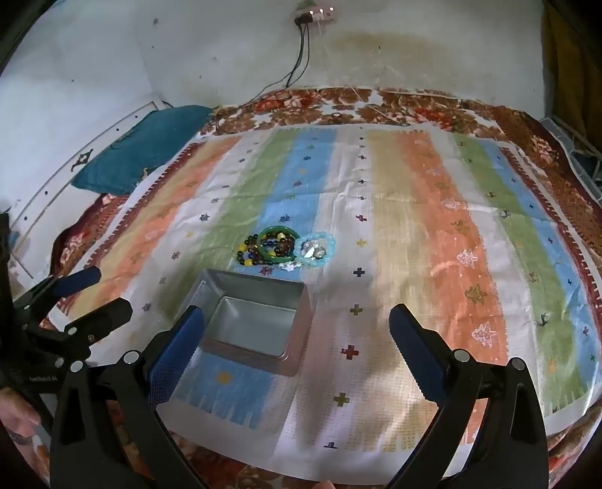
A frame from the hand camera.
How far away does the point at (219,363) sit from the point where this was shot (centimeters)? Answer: ~25.5 centimeters
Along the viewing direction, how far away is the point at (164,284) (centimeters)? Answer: ~35.2 centimeters
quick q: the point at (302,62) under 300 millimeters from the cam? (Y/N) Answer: N
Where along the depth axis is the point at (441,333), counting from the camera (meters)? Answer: ~0.239 meters
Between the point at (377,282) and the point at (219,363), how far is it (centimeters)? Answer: ~23.5 centimeters
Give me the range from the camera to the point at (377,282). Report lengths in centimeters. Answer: ~30.3 centimeters
